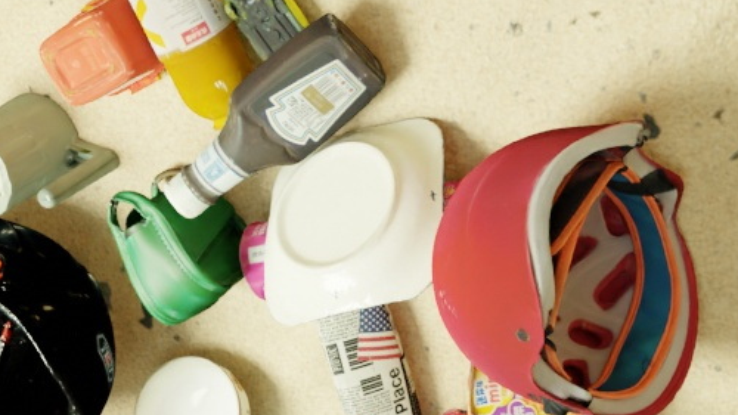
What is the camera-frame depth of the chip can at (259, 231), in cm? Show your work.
Opposite edges: (250, 289), (453, 182)
True size across the line of sight ≈ 18.7 cm
Apparent size = √((453 − 250)² + (289 − 182)²) = 229 px
Focal length ≈ 1350 px
Distance from the camera = focal length × true size / apparent size = 1350 × 18.7 / 229 = 110.2 cm
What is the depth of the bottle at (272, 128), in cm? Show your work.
Opposite edges: (174, 209), (362, 42)
True size across the line of sight ≈ 19.7 cm
Apparent size = √((362 − 174)² + (209 − 42)²) = 251 px
Distance from the camera = focal length × true size / apparent size = 1350 × 19.7 / 251 = 106.0 cm
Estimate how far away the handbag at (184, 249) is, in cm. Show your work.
Opposite edges: (108, 224), (245, 224)
True size across the line of sight ≈ 11.6 cm
Apparent size = 245 − 108 = 137 px
Distance from the camera = focal length × true size / apparent size = 1350 × 11.6 / 137 = 114.3 cm
